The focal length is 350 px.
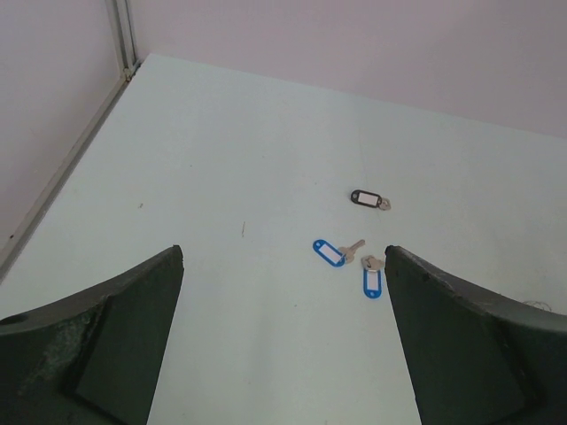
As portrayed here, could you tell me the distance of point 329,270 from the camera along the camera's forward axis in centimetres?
44.9

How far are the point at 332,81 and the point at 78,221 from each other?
0.526m

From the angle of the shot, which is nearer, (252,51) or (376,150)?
(376,150)

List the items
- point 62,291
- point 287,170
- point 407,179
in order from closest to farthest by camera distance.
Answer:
point 62,291 < point 287,170 < point 407,179

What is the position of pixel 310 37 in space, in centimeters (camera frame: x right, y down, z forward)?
(4.4, -32.7, 63.4)

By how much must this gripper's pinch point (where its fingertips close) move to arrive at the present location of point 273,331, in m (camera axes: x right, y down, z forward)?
(-0.013, 0.113, 0.238)

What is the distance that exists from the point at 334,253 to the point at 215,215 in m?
0.168

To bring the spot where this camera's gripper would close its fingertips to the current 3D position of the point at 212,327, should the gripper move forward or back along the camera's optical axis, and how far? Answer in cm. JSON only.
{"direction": "forward", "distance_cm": 22.9}

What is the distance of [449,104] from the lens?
0.721m

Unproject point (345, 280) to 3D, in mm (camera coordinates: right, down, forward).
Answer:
(76, 83, 445)

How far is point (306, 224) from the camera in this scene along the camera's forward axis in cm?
48.9

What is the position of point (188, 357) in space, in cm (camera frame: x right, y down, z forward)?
(-10.1, 14.6, 35.5)

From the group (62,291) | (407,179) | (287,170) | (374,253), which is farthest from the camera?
(407,179)

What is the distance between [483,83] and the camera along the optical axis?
679 mm

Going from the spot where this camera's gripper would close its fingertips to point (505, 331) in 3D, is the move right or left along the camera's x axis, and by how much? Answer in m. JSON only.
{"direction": "right", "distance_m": 0.046}

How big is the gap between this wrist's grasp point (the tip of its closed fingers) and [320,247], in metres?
0.320

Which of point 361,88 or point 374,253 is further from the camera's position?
point 361,88

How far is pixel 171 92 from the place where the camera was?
2.015 feet

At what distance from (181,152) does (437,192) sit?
0.422 metres

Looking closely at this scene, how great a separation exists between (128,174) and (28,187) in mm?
129

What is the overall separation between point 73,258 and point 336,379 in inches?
12.85

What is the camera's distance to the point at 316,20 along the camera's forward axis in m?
0.611

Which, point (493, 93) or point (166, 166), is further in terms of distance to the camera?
point (493, 93)

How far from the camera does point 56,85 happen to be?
488 mm

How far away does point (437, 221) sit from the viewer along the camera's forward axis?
538 mm

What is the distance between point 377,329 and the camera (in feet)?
1.345

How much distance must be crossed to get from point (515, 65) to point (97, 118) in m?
0.765
